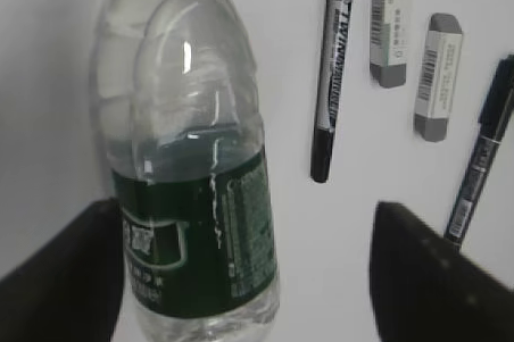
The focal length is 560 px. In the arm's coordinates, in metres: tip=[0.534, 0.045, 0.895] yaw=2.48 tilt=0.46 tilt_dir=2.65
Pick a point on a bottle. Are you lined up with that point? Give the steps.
Bottle: pixel (177, 101)
Spot straight below the gripper: (135, 122)
Gap right in the picture ~ 0.012 m
Gap up in the picture ~ 0.008 m
Picture right, in the arm's axes = (cos(yaw), sin(yaw)) = (cos(2.48), sin(2.48)) = (-0.789, 0.614)
Picture up, in the arm's axes = (-sin(yaw), cos(yaw)) = (-0.614, -0.789)
Move = gap right * picture right + gap up * picture up = 0.012 * (-0.789, 0.614) + 0.008 * (-0.614, -0.789) = (-0.014, 0.001) m
Goal = tip + move = (0.534, 0.045) + (-0.014, 0.001) = (0.520, 0.046) m
Length of the move = sqrt((-0.014)**2 + 0.001**2) = 0.014 m
Lined up (within 0.02 m)? 0.014 < 0.02, so yes
